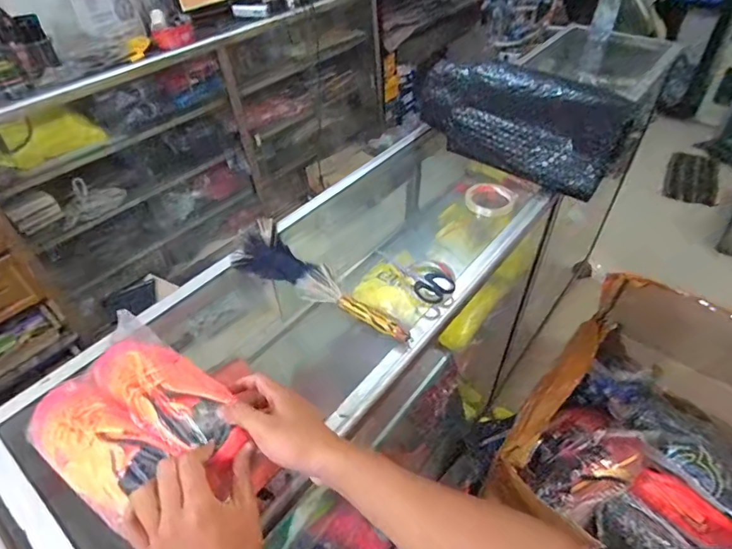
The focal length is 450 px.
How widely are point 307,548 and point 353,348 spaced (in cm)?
49.7

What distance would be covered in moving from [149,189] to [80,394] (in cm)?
150.8

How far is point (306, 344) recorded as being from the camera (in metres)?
1.23

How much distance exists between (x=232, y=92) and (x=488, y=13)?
142.1 centimetres

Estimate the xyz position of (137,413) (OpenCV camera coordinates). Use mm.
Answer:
(-239, 145, 472)

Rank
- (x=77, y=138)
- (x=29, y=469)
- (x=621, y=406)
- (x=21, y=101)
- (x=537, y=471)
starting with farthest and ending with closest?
(x=77, y=138) > (x=21, y=101) > (x=621, y=406) > (x=537, y=471) > (x=29, y=469)

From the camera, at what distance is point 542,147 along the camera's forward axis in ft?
2.91

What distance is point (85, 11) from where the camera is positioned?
5.632 feet

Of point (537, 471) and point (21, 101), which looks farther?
point (21, 101)

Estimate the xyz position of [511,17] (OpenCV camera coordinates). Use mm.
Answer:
(722, -1274, 2241)

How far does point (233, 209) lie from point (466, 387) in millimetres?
1353

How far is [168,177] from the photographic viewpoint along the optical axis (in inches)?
75.02

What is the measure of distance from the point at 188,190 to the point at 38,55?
2.243ft

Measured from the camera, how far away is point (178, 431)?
0.46 m

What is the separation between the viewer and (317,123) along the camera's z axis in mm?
2437

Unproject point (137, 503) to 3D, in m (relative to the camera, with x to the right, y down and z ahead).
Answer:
(-0.200, 0.201, 0.396)

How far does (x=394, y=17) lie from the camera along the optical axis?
251.1 centimetres

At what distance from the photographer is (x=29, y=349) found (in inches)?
61.99

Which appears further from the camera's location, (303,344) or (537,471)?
(303,344)

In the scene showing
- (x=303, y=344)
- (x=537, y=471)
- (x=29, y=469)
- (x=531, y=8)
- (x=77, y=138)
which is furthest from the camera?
(x=531, y=8)

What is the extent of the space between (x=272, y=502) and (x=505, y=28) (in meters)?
2.49

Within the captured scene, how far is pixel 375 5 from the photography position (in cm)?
249.4

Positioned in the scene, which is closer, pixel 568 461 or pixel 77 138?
pixel 568 461
